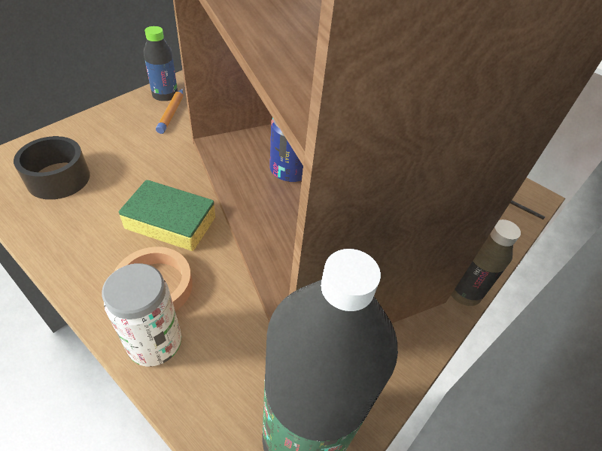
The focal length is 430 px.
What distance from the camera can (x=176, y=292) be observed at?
21.28 inches

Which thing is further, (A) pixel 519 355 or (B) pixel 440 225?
(A) pixel 519 355

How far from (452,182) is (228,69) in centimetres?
45.3

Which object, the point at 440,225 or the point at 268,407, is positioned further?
the point at 440,225

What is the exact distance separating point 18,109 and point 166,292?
0.73 metres

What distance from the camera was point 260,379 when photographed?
1.644ft

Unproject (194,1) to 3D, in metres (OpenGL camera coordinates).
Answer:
(-0.145, 0.306, -0.590)

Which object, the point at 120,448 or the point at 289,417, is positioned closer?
the point at 289,417

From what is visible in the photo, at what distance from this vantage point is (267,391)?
0.32 m

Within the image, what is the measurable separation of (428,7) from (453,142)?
0.395 ft

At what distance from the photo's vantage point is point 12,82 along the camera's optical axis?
34.42 inches

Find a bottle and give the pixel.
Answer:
[159, 65]

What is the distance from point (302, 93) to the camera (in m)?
0.33

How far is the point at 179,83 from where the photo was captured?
884 mm

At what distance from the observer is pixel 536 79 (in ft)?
1.02

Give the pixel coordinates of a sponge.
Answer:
[168, 214]

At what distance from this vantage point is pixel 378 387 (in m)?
0.27

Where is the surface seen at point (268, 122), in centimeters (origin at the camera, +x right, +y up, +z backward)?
(-6.0, 19.0, -79.4)

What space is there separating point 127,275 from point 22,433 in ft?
3.54
